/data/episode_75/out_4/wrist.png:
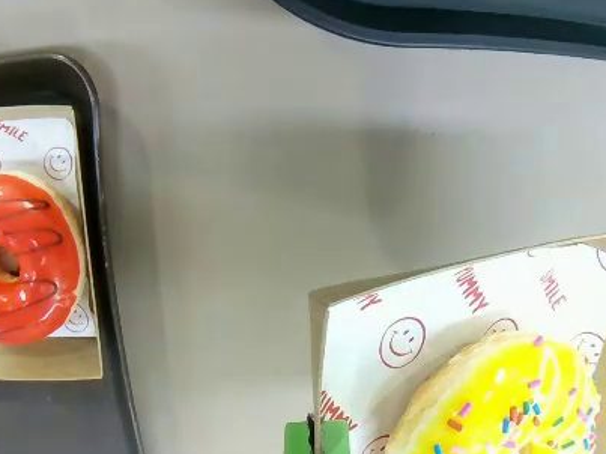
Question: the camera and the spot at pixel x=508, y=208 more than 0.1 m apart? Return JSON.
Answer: {"answer": true}

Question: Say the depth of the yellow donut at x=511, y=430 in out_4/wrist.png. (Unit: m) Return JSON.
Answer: {"answer_m": 0.161}

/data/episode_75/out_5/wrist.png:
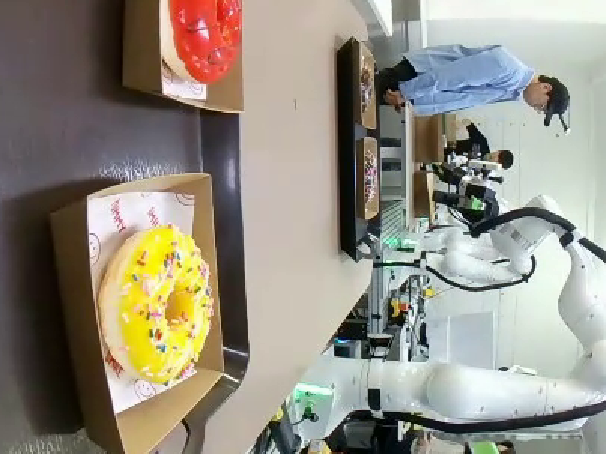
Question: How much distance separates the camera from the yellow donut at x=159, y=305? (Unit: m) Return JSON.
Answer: {"answer_m": 0.292}

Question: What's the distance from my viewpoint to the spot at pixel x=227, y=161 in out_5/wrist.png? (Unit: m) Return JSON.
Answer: {"answer_m": 0.431}

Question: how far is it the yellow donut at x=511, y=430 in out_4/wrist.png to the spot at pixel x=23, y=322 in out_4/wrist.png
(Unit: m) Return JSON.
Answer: {"answer_m": 0.235}

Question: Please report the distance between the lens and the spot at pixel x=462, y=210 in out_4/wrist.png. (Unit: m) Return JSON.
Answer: {"answer_m": 0.304}

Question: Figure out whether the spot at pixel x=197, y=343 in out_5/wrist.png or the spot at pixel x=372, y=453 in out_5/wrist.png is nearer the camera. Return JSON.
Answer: {"answer": "spot at pixel x=197, y=343 in out_5/wrist.png"}

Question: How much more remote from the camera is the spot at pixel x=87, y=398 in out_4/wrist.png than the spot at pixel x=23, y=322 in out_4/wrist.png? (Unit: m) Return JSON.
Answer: {"answer_m": 0.058}

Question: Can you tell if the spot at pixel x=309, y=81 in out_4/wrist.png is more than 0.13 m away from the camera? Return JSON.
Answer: {"answer": true}

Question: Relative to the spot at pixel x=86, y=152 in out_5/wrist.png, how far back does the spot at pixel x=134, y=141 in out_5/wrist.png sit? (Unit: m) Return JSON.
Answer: {"answer_m": 0.047}

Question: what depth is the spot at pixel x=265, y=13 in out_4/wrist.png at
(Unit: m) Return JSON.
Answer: {"answer_m": 0.269}

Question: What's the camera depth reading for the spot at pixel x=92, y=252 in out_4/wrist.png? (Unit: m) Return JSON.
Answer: {"answer_m": 0.266}

